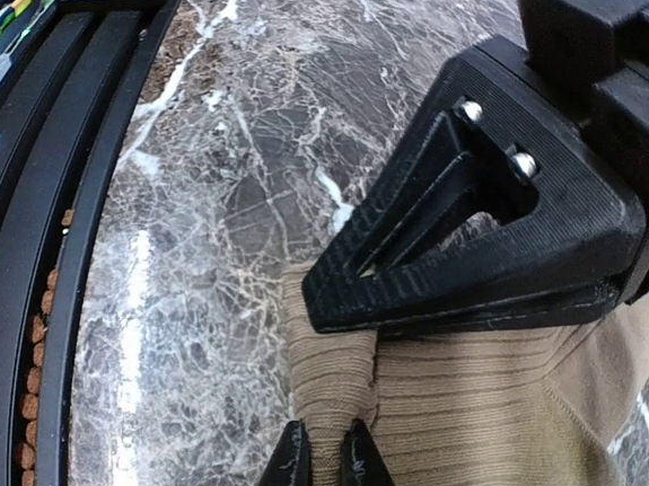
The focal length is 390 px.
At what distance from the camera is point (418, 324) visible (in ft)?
0.304

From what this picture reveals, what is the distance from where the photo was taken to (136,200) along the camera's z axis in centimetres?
12.1

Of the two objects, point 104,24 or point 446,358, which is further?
point 104,24

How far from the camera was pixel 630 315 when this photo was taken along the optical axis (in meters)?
0.141

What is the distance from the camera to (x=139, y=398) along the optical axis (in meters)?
0.094

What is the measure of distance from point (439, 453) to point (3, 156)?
19.1 cm

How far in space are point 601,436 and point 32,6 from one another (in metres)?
0.375

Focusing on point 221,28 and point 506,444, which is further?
point 221,28

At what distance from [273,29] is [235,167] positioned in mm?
96

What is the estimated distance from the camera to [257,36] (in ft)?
0.573

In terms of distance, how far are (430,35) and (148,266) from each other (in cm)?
20.8

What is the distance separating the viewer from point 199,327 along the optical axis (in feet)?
0.353

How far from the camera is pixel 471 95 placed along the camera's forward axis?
0.267 feet

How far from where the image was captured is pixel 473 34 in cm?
22.9

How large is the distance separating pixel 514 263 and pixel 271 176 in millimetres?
93

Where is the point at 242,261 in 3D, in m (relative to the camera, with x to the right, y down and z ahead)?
(-0.026, 0.006, 0.120)

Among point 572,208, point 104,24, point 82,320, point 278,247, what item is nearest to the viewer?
point 572,208

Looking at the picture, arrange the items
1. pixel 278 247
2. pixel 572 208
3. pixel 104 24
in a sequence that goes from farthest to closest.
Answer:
pixel 104 24 > pixel 278 247 > pixel 572 208

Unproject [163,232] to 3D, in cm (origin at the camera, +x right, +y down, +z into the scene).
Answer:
(-5.2, -0.3, 11.8)

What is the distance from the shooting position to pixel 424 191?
0.092 meters

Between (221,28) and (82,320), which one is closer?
(82,320)

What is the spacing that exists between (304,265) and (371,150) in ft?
0.197

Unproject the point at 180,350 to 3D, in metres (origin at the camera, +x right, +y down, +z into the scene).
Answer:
(-0.042, 0.031, 0.103)
